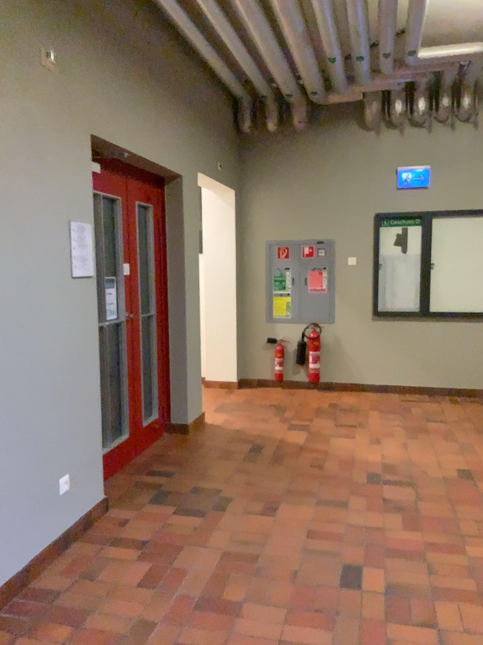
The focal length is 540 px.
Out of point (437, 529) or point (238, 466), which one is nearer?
point (437, 529)

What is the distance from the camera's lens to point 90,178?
322cm

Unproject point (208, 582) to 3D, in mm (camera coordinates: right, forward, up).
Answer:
(-146, 2471, -1222)

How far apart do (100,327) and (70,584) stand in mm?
1702

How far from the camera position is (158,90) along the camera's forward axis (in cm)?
395

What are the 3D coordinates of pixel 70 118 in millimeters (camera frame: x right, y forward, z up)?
(-888, 2812, 1028)

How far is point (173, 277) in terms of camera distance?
4.52 meters

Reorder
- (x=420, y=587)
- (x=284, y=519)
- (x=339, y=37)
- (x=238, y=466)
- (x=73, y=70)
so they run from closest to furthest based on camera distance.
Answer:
(x=420, y=587), (x=73, y=70), (x=284, y=519), (x=238, y=466), (x=339, y=37)

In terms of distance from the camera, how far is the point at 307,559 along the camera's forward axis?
104 inches

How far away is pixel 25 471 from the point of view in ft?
8.12

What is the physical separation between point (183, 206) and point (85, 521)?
2.56 m

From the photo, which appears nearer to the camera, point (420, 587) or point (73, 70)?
point (420, 587)

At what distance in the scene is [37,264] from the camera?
2.55 meters

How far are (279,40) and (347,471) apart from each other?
10.6 ft

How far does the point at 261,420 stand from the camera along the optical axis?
16.3 feet

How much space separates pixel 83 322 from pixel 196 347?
1.81 metres

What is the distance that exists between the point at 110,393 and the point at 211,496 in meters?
1.06

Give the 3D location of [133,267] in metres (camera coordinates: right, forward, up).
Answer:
(-0.82, 4.13, 0.37)

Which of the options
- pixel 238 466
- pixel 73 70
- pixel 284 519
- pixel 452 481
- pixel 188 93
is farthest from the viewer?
pixel 188 93

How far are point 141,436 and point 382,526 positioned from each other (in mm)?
2013

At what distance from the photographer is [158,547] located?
2768 mm

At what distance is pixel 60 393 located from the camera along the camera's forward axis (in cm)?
276

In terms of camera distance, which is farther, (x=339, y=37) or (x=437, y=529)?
(x=339, y=37)
